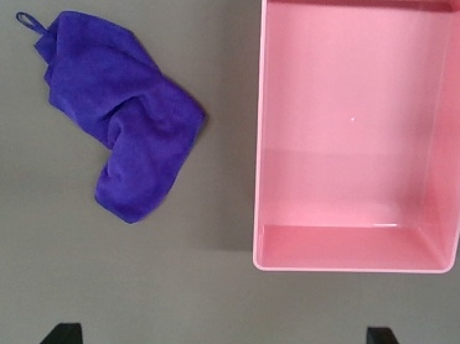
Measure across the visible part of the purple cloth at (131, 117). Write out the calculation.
Physical span ≈ 23.8 cm
Opposite edges: (82, 14), (168, 192)
Span in pixels = √((168 − 82)² + (192 − 14)²) = 198 px
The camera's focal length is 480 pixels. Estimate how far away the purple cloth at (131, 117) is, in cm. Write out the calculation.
Distance = focal length × physical span ÷ span in pixels = 480 × 23.8 ÷ 198 = 57.7 cm
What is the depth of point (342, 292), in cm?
70.0
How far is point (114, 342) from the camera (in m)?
0.720
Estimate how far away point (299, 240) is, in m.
0.629
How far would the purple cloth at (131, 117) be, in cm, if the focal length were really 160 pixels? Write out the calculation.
Distance = focal length × physical span ÷ span in pixels = 160 × 23.8 ÷ 198 = 19.2 cm
